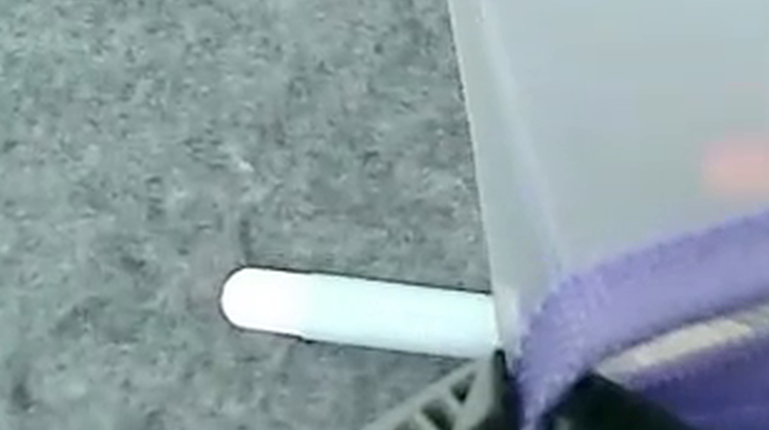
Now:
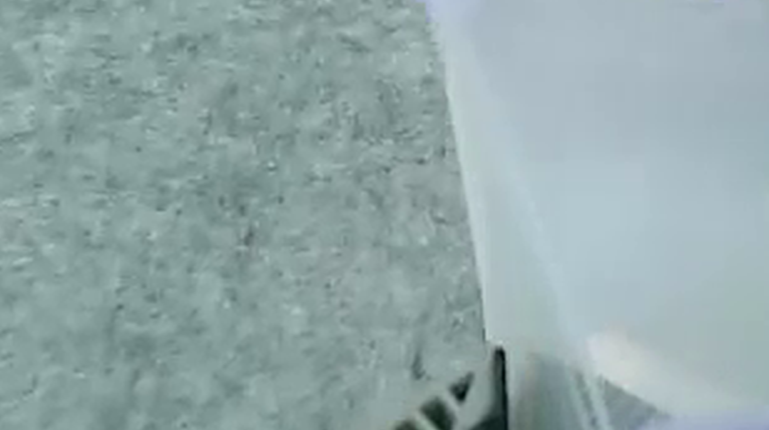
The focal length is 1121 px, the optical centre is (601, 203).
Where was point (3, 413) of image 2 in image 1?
out of view
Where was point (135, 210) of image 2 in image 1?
out of view
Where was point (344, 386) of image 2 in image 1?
out of view
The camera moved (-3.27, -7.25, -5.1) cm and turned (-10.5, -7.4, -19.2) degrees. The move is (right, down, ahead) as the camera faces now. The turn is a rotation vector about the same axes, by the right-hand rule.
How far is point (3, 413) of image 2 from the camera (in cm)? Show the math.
Same point in image 1: out of view, so can't triangulate
Estimated depth ≈ 25.1 cm
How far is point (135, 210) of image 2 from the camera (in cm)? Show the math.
Same point in image 1: out of view, so can't triangulate
Estimated depth ≈ 26.7 cm
